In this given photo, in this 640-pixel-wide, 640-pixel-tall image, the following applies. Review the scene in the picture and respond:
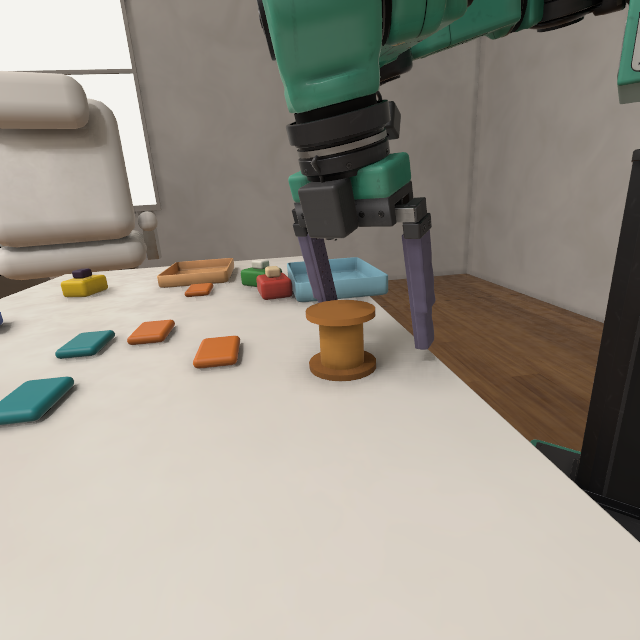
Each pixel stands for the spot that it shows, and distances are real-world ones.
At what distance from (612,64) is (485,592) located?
9.673 ft

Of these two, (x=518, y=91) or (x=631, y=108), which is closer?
(x=631, y=108)

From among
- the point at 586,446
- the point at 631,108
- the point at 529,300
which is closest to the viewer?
the point at 586,446

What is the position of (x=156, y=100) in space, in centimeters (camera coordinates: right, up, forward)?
(-132.3, 177.6, 310.3)

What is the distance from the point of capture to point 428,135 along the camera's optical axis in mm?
3475

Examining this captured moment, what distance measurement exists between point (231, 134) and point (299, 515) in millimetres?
3575

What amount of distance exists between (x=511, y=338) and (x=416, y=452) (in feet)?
7.367

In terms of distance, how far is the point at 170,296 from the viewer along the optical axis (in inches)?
23.76

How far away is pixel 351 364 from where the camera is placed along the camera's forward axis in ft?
0.996

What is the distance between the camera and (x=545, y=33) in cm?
258.2

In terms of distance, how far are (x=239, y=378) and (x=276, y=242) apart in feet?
11.040

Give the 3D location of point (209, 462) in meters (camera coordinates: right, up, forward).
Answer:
(-0.061, -0.079, 0.212)

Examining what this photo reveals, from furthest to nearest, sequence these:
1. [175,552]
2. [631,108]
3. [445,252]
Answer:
1. [445,252]
2. [631,108]
3. [175,552]

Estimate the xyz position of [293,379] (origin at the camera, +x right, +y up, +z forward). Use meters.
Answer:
(-0.021, -0.047, 0.304)

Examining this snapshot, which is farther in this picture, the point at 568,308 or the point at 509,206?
the point at 509,206

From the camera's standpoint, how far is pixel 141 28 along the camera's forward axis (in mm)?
2949

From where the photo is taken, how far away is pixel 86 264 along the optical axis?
1770 millimetres

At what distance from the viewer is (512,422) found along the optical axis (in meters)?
1.421

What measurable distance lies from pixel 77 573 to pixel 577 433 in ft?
5.166

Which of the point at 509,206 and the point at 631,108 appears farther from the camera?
the point at 509,206

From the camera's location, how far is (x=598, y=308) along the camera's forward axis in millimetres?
2373

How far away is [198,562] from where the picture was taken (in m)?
0.154

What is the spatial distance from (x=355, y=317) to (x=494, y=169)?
11.772 feet
